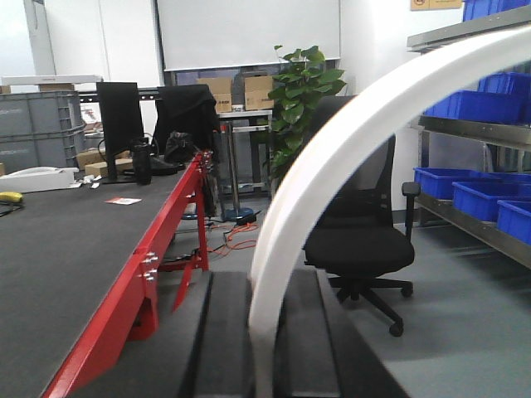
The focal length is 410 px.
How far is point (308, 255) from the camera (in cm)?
190.4
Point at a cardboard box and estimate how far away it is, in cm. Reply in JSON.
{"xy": [260, 90], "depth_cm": 352.7}
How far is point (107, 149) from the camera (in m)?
1.687
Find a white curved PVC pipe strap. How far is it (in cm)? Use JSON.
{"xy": [367, 120], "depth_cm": 7.7}
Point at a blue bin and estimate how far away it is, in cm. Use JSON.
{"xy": [515, 213], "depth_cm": 199.5}
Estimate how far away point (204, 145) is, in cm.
279.2
